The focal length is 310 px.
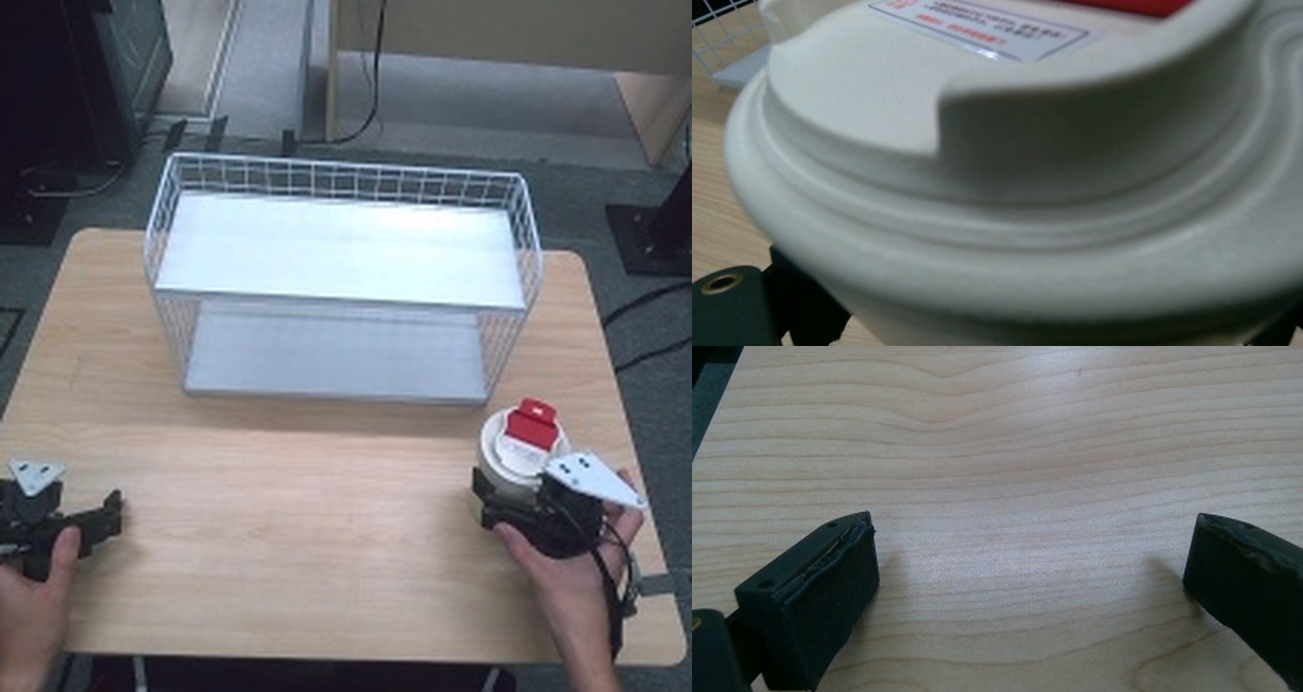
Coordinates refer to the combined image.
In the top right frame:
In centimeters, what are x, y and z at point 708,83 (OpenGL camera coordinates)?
(-33.7, 10.5, -36.4)

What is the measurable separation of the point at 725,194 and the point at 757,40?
31.1cm

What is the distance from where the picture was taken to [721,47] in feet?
1.421

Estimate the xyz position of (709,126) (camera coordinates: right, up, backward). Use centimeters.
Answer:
(-27.8, 4.5, -30.1)

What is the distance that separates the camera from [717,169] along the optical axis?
25.7 centimetres

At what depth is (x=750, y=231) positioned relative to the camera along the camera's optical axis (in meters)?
0.210

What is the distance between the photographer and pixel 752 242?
204 mm

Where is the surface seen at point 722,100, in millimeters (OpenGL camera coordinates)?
(-294, 78, -333)

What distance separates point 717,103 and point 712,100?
0.012 m

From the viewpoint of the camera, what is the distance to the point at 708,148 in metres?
0.278

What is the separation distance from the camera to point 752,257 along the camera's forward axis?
0.645 ft

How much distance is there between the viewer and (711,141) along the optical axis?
0.933ft

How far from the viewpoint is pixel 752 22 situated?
49.3 centimetres

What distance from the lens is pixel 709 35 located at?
46.7 centimetres
